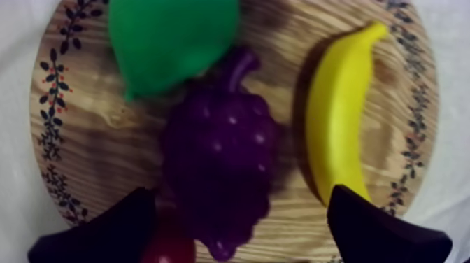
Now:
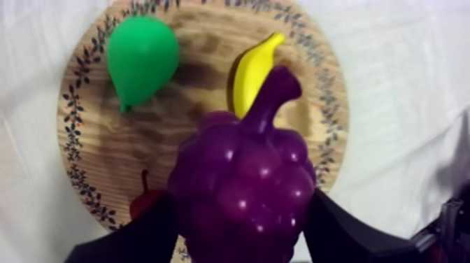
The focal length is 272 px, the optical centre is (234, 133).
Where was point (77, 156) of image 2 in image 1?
[56, 155]
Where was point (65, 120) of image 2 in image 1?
[41, 101]
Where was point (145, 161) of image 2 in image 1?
[156, 176]
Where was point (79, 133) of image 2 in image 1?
[60, 123]
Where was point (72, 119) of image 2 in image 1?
[51, 100]
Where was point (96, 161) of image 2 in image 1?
[83, 165]
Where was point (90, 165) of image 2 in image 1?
[74, 170]
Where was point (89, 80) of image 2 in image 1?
[81, 45]
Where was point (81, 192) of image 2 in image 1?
[60, 203]
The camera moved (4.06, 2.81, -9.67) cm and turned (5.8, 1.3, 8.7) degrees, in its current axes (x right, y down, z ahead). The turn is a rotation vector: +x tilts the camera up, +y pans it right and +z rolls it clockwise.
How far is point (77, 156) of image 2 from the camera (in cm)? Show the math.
In image 1: (56, 155)
Lens distortion: too large to triangulate
Depth by eye ≈ 26.0 cm
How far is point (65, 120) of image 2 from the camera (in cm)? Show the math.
In image 1: (41, 101)
Lens distortion: too large to triangulate
Depth by eye ≈ 25.0 cm
